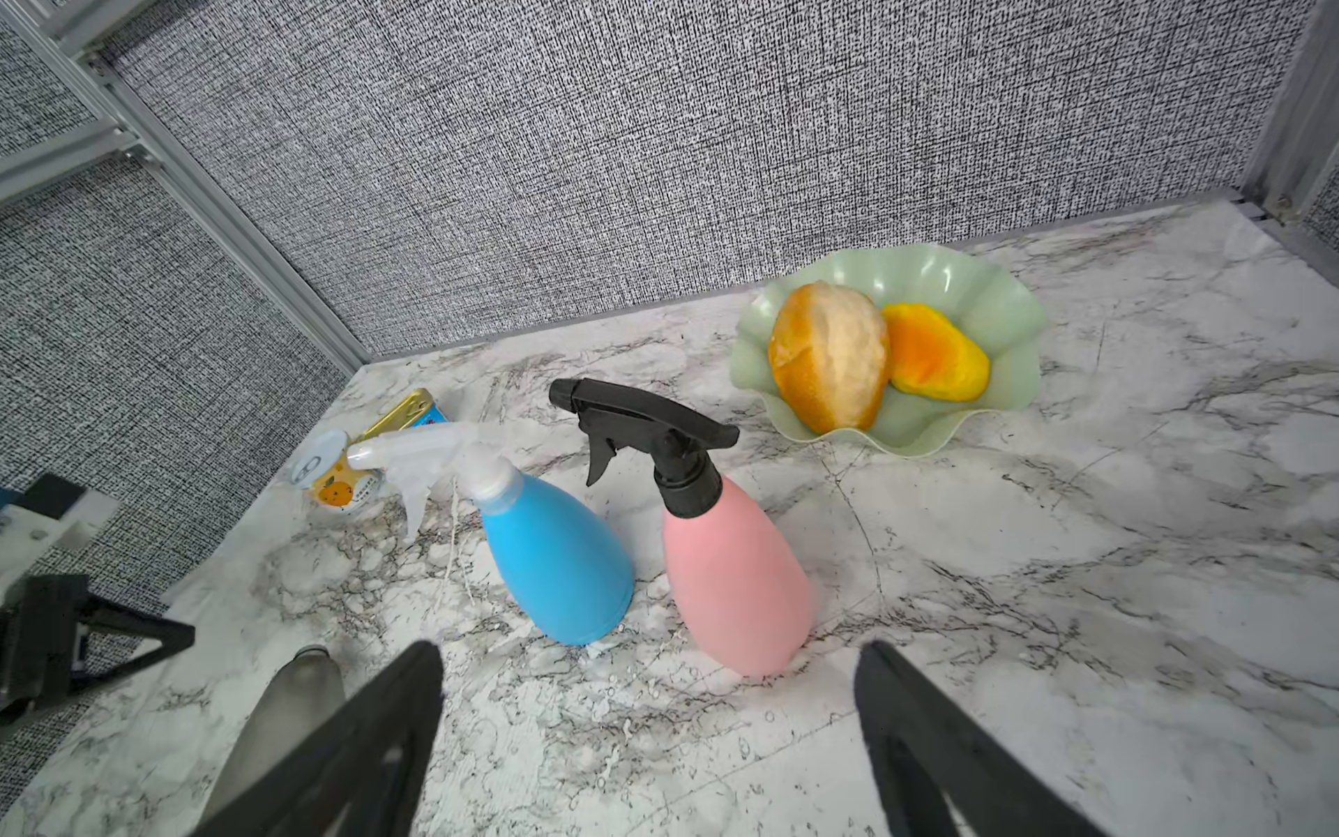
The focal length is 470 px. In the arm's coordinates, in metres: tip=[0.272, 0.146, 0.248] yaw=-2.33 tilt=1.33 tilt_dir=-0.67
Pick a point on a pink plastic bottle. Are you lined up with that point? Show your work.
Pink plastic bottle: pixel (731, 572)
Where the gripper would land if it went straight down: below the picture
Offset right in the picture: about -0.006 m
Offset up in the picture: about 0.096 m
Picture right, in the arm's axes = (cos(yaw), sin(yaw)) = (cos(-2.33), sin(-2.33)) = (-0.688, -0.725)
Picture up, in the arm's axes = (-sin(yaw), cos(yaw)) = (0.725, -0.688)
Move = offset right * picture right + offset up * picture up = -0.006 * (-0.688, -0.725) + 0.096 * (0.725, -0.688) = (0.074, -0.062) m
Goal = tip + move = (0.272, 0.146) + (0.074, -0.062) = (0.346, 0.084) m
Distance to move = sqrt(0.074^2 + (-0.062)^2) = 0.097 m
Lined up (within 0.02 m)? 0.097 >= 0.02, so no
